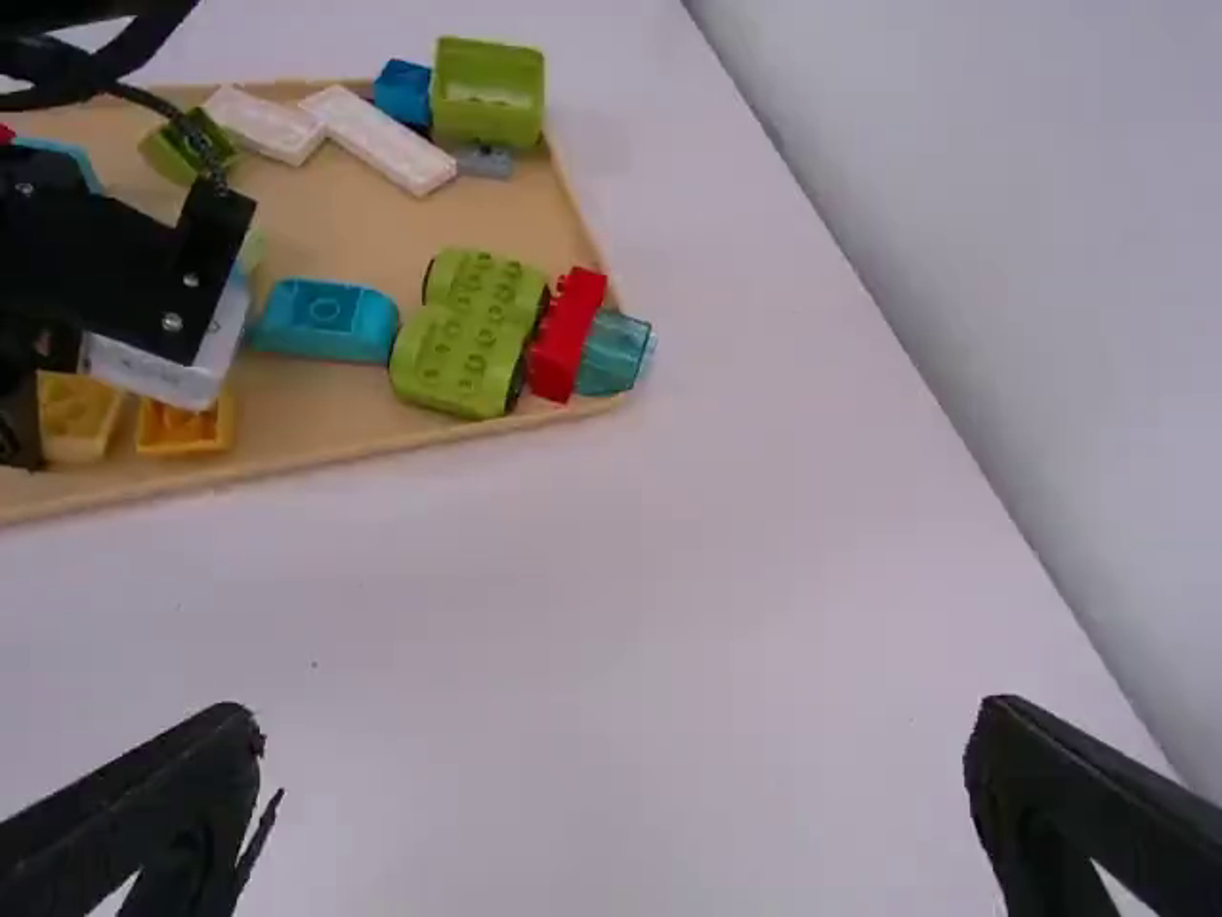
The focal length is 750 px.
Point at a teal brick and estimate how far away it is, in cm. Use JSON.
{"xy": [615, 352], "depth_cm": 36.5}
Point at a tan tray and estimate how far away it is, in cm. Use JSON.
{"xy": [346, 230], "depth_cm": 41.0}
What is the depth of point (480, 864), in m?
0.270
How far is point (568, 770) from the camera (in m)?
0.292
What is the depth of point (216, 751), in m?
0.086
